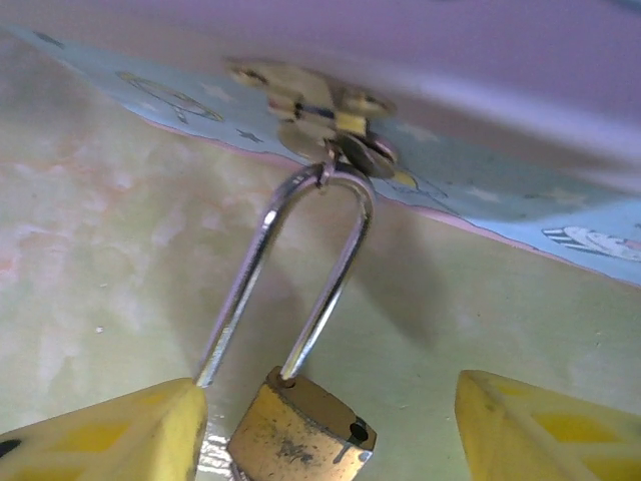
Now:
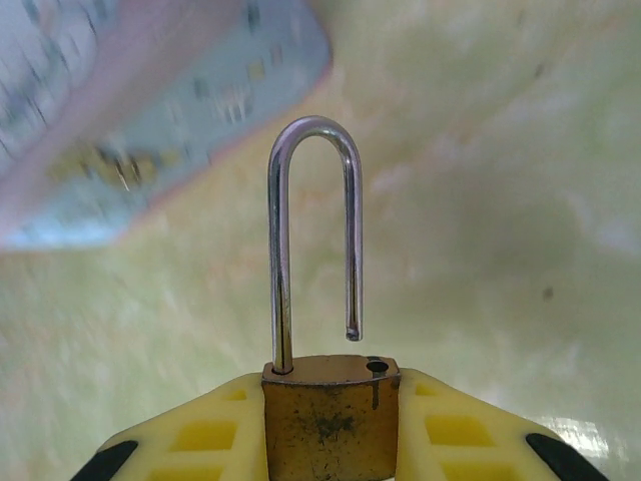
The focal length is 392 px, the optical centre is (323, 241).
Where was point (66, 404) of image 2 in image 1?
[123, 336]
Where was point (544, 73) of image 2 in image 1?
out of view
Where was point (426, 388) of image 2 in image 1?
on the gripper
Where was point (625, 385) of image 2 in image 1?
out of view
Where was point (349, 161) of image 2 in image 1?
moved
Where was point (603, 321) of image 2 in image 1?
out of view
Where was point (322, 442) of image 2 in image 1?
moved
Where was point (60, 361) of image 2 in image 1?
[142, 245]
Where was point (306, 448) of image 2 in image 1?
moved
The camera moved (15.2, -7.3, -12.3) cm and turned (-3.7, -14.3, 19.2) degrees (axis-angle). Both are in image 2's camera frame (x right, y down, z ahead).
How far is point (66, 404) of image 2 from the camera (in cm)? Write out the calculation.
Match in image 1: (123, 336)
Lens distortion: small
With the camera's turn undone = (123, 336) rotated by (3.7, 14.3, -19.2) degrees = (268, 343)
Shift in x = 268 - 66 = 202 px
Pixels from centre = 268 - 323 = -55 px
Depth = (focal length * move right - pixels from centre * move ahead) / shift = (392 * 15.2 - (-55) * (-12.3)) / 202 = (5958.4 - 676.5) / 202 = 5281.9 / 202 = 26.1 cm
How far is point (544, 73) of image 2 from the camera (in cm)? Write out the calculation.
Match in image 1: out of view, so can't triangulate
Estimated depth: about 12.4 cm
